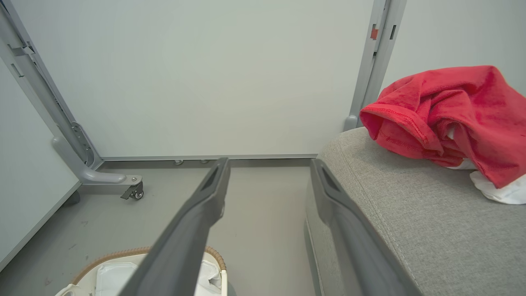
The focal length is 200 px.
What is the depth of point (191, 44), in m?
0.56
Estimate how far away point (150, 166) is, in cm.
87.1
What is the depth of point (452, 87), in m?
0.24
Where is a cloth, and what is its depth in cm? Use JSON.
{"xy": [462, 98], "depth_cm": 22.4}
